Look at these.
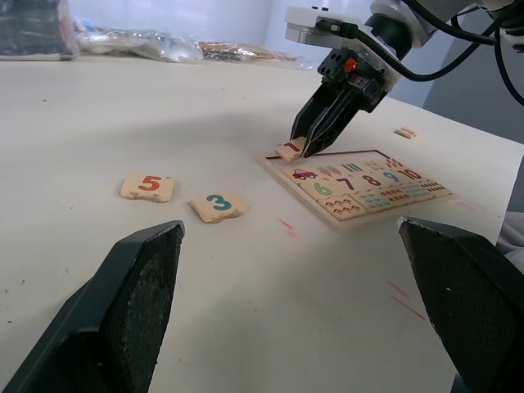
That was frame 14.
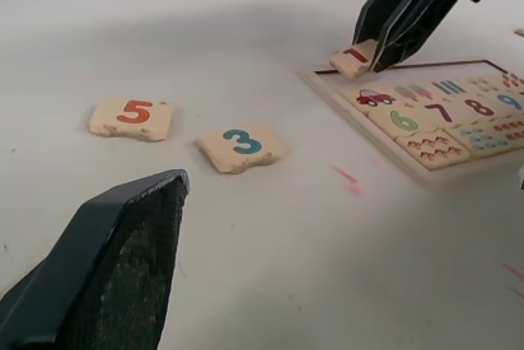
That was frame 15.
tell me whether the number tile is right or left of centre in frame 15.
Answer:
left
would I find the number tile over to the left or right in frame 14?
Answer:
left
